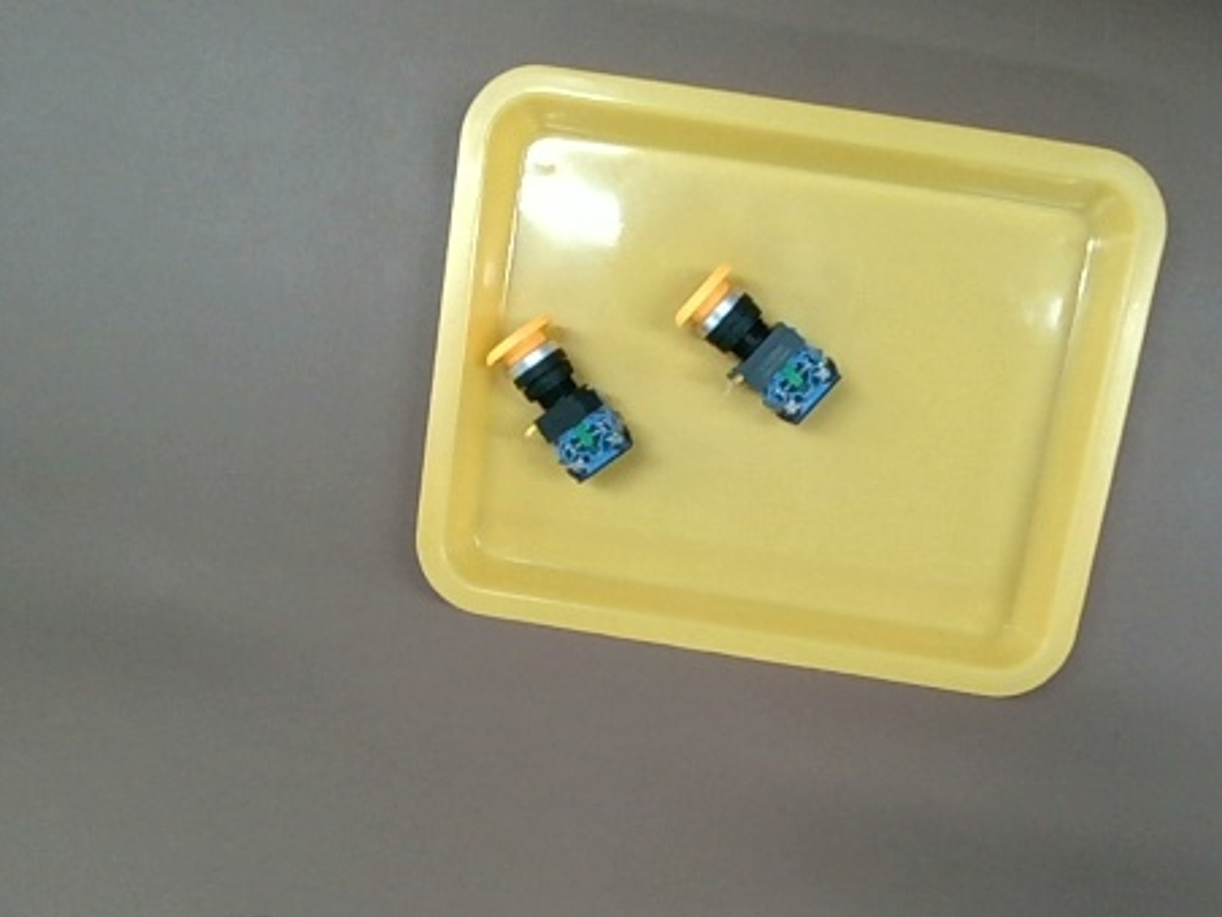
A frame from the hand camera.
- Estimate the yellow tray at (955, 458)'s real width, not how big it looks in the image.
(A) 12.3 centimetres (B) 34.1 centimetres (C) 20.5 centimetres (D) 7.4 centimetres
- (B) 34.1 centimetres
